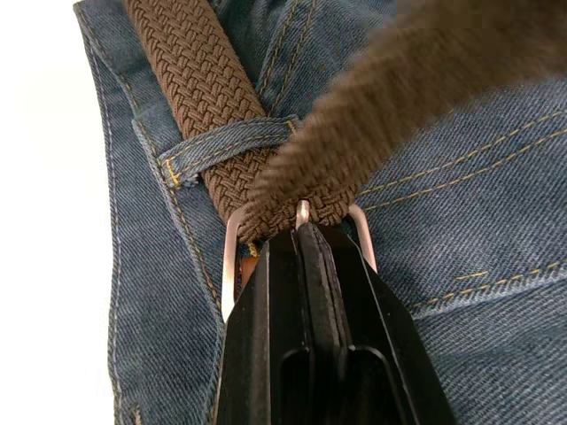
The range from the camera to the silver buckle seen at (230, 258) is 94 mm.
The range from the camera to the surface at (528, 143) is 106 mm.
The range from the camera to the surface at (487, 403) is 82 mm.
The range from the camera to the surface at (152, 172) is 127 mm.
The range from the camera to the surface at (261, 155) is 116 mm.
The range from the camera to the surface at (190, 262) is 114 mm.
